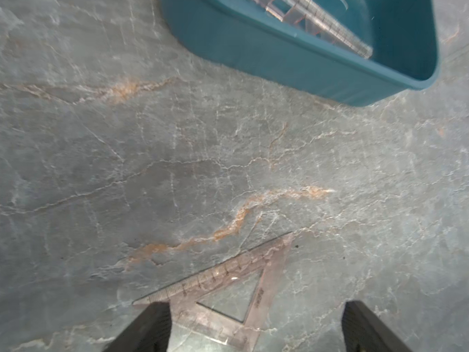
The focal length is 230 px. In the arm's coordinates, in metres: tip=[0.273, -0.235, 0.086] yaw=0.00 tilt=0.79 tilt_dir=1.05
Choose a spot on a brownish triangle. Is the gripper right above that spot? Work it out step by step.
Brownish triangle: at (216, 277)
Spot straight below the gripper: (205, 281)
Offset right in the picture ≈ 0.008 m
Offset up in the picture ≈ 0.002 m
Picture right, in the arm's axes = (cos(yaw), sin(yaw)) = (cos(0.00), sin(0.00)) = (1.000, 0.000)
Picture up, in the arm's axes = (-sin(yaw), cos(yaw)) = (0.000, 1.000)
Move = offset right × picture right + offset up × picture up = 0.008 × (1.000, 0.000) + 0.002 × (0.000, 1.000) = (0.008, 0.002) m
New position = tip + move = (0.273, -0.235) + (0.008, 0.002) = (0.281, -0.233) m
Distance to move = √(0.008² + 0.002²) = 0.008 m
Lined up (within 0.02 m)? 0.008 < 0.02, so yes
